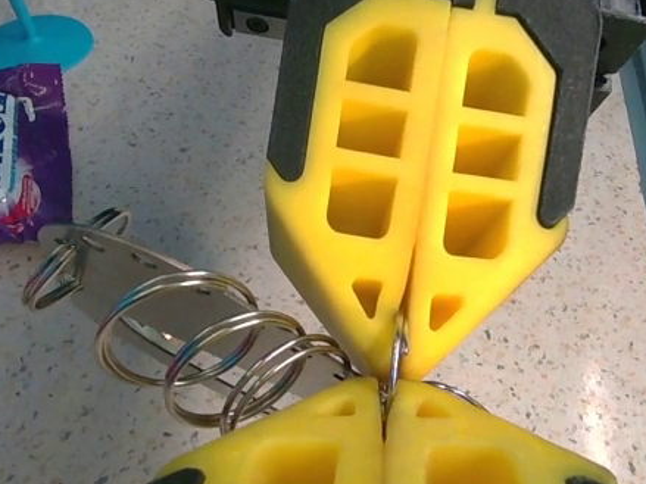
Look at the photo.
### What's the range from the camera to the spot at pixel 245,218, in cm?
Maybe 32.9 centimeters.

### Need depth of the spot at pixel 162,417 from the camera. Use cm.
It's about 26.4 centimeters away.

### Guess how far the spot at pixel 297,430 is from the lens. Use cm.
It's 7.6 centimeters away.

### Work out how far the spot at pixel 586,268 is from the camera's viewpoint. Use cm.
It's about 31.0 centimeters away.

